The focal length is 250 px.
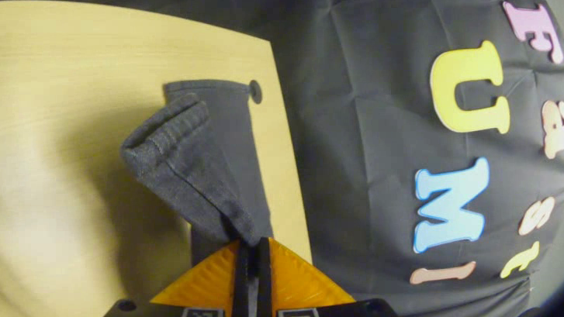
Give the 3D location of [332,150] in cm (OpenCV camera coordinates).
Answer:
(18.7, -3.0, 90.4)

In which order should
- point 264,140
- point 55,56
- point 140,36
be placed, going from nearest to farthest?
1. point 55,56
2. point 140,36
3. point 264,140

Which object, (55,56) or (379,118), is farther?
(379,118)

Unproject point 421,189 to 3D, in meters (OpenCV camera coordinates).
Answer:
(0.527, 0.145, 0.827)

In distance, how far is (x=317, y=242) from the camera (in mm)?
1035

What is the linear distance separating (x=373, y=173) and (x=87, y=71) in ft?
2.931

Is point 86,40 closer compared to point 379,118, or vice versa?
point 86,40

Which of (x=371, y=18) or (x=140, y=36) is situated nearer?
(x=140, y=36)

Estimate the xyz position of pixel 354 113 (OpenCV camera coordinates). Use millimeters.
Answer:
(267, -178, 859)

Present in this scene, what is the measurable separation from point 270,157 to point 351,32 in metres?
0.619

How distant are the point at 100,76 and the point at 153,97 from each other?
9.1 centimetres

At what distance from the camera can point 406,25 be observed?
2.328ft

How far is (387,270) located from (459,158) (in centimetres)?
63.4

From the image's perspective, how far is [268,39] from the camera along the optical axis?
2.965ft

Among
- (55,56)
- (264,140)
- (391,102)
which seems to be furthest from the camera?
(391,102)

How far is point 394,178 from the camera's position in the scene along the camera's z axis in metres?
0.856

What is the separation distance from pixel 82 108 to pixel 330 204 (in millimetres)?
895

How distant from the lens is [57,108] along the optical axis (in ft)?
0.602

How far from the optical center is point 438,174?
0.794 meters

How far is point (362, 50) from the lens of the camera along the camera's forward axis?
31.49 inches

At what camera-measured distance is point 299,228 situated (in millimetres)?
818

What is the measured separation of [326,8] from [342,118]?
50.2 centimetres

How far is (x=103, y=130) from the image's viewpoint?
24.1 centimetres
